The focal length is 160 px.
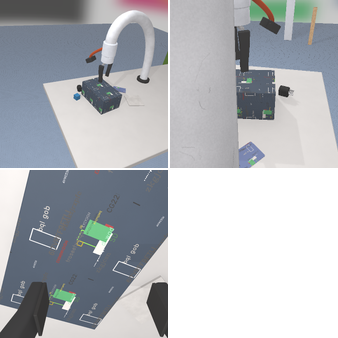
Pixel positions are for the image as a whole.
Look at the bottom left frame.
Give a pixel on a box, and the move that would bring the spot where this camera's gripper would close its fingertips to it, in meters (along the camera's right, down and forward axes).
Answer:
[91,235], offset (-0.003, -0.043, 0.036)

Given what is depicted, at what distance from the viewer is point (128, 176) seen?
0.122 meters

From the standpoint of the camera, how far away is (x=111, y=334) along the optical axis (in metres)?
0.386

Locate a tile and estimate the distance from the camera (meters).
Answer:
(139, 301), 0.322 meters

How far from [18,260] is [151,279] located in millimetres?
238

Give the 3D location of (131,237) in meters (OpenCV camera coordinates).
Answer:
(0.044, -0.015, 0.149)

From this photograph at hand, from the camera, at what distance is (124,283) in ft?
0.584

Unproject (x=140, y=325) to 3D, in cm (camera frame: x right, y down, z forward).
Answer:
(12.9, 16.5, 37.0)

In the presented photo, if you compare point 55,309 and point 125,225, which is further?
point 55,309

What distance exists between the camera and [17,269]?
6.54 inches

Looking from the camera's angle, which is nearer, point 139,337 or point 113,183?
point 113,183

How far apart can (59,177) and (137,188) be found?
61mm

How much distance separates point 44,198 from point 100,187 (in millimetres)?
45

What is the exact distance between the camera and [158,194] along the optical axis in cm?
12.9

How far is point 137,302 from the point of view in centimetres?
32.3

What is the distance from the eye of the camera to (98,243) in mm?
152

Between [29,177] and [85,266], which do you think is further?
[85,266]

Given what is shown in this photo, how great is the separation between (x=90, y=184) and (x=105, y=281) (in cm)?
10.0

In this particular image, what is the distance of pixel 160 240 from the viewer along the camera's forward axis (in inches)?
5.94
